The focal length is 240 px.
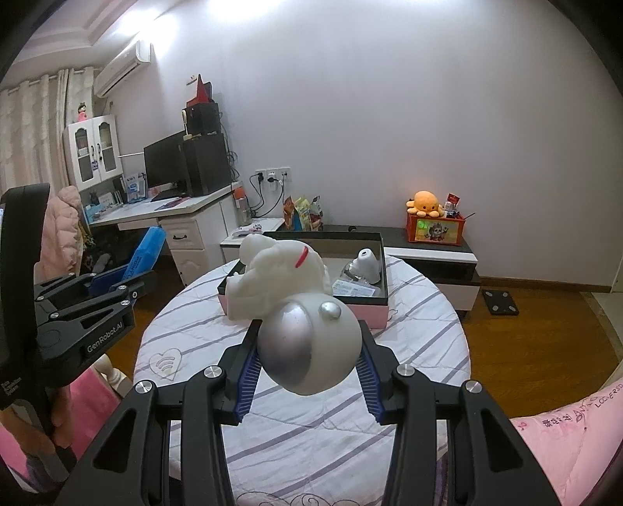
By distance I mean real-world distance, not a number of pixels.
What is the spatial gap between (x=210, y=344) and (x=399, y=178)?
134.6cm

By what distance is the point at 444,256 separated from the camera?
1097mm

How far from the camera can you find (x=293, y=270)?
0.111 meters

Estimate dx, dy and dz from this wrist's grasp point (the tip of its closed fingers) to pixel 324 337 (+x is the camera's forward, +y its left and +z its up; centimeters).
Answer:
(-4.3, -0.6, 1.1)

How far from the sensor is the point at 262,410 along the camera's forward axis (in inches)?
9.88

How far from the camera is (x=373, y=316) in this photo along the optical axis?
0.343m

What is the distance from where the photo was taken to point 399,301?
15.67 inches

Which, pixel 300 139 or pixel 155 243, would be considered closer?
pixel 155 243

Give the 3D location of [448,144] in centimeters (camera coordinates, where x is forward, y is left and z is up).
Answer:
(108.7, -82.7, 71.4)

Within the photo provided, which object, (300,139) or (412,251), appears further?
(300,139)

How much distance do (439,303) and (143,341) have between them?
21.32 inches

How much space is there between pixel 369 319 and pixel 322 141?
126.0 centimetres

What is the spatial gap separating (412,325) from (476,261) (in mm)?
998

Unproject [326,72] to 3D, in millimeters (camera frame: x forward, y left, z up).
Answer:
(1052, -116, 1128)

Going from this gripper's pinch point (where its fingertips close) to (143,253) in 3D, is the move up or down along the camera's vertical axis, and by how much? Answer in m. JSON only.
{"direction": "up", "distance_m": 0.048}

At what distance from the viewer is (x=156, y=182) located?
1546 mm

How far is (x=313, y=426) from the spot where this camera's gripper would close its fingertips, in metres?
0.175

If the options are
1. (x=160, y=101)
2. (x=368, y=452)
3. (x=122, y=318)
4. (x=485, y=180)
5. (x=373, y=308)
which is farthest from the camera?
(x=160, y=101)

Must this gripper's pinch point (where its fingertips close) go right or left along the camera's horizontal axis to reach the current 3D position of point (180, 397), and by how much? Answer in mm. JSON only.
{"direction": "left", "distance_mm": 43}

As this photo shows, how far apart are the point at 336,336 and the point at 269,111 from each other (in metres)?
1.562

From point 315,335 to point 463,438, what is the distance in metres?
0.064

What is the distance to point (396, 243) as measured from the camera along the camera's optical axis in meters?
1.259

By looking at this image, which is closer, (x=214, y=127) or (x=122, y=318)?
(x=122, y=318)

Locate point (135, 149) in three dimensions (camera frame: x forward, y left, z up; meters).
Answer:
(1.647, 1.630, 1.117)

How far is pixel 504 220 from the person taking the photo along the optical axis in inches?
46.38

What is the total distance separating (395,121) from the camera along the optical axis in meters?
1.118

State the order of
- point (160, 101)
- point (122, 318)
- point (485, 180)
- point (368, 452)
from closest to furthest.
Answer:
1. point (122, 318)
2. point (368, 452)
3. point (485, 180)
4. point (160, 101)
